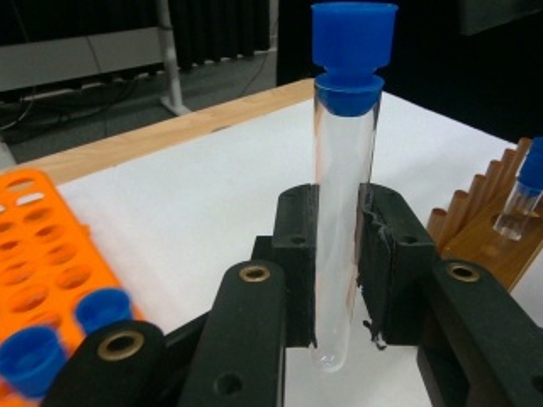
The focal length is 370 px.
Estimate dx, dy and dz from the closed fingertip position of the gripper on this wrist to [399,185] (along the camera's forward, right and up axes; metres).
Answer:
(0.262, 0.115, 0.026)

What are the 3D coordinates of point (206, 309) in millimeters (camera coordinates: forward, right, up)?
(256, -44, -72)

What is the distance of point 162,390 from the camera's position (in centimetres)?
6.2

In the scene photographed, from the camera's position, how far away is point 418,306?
0.250 ft

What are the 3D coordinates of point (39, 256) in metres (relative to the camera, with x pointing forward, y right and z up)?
(0.227, -0.135, -0.031)

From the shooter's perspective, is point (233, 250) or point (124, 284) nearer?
point (124, 284)

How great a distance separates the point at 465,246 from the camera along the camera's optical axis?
18.6 centimetres

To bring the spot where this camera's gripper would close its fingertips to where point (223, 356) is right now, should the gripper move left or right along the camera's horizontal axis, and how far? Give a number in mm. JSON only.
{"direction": "left", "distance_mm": 26}

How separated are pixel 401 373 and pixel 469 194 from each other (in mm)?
132

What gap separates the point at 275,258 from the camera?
77mm

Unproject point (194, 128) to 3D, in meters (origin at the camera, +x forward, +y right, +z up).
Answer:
(0.501, -0.101, 0.101)

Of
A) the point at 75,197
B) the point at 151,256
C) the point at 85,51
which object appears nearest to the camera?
the point at 151,256

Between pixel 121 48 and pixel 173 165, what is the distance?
57.28 inches

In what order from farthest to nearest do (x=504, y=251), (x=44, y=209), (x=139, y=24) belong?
(x=139, y=24)
(x=44, y=209)
(x=504, y=251)

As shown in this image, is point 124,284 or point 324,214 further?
point 124,284

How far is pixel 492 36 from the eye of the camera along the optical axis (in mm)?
787

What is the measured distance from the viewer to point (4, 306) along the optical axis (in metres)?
0.200

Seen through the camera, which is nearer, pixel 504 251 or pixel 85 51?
pixel 504 251

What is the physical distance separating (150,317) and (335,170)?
217 millimetres

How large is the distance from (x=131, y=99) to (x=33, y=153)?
23.22 inches

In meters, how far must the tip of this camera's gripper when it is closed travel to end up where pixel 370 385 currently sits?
0.149

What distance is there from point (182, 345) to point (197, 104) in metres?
1.991

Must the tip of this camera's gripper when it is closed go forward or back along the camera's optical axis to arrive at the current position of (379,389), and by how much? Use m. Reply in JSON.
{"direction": "forward", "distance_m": 0.101}

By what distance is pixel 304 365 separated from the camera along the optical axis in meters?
0.224

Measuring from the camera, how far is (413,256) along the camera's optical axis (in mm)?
71

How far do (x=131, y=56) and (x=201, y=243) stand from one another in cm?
159.7

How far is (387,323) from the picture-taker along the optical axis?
7.9 centimetres
